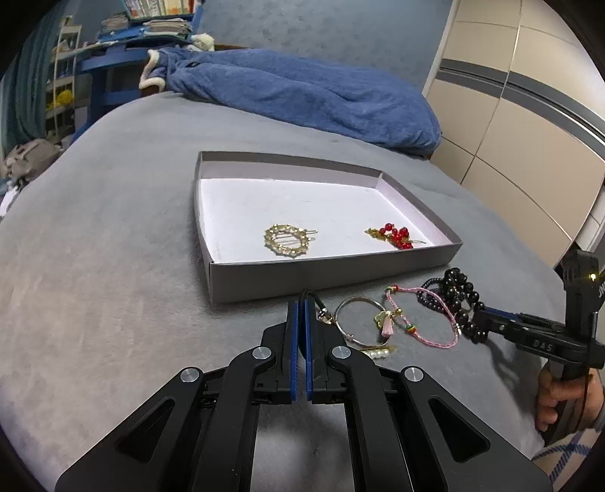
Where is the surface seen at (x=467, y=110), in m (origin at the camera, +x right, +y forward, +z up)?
(1.197, 1.142, 1.014)

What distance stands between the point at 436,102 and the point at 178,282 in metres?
2.162

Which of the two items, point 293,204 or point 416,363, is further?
point 293,204

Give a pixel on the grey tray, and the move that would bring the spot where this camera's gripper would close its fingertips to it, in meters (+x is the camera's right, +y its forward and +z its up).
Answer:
(333,274), offset (0.021, 0.028, 0.018)

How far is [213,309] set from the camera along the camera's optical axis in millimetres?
138

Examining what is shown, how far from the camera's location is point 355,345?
144mm

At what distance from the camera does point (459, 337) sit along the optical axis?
17.0 centimetres

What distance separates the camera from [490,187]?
1.081 meters

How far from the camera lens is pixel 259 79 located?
2.482ft

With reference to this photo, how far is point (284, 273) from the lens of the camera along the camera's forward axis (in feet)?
0.452

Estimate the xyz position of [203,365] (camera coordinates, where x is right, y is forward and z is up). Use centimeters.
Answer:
(-5.4, 10.8, -6.3)

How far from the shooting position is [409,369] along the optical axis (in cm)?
6.3

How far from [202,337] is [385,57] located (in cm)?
209.8

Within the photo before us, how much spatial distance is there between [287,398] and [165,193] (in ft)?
0.774

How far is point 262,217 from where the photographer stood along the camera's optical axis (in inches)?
8.89

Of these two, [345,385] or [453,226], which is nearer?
[345,385]

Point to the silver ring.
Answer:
(357, 322)

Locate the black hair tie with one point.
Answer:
[316,299]

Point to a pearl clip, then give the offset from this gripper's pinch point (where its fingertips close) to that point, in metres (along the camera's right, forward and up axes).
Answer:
(378, 353), offset (0.051, 0.009, -0.034)

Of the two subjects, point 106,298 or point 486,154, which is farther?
point 486,154

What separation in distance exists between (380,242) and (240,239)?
0.499 ft

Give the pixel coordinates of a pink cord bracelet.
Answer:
(420,318)

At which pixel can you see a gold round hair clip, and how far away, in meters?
(287, 241), 0.204 meters
